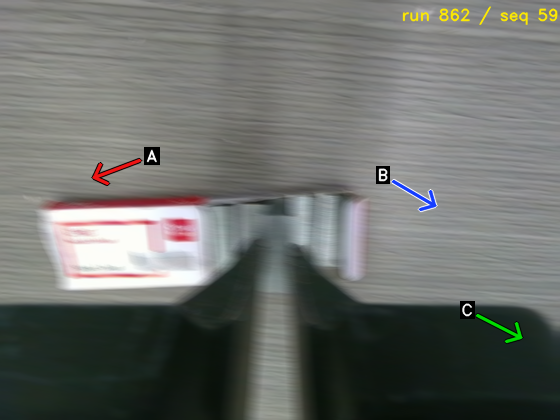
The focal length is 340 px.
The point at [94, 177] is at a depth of 150mm.
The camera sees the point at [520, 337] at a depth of 33mm.
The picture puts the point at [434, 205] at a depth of 157mm.
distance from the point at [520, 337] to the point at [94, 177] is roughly 160mm
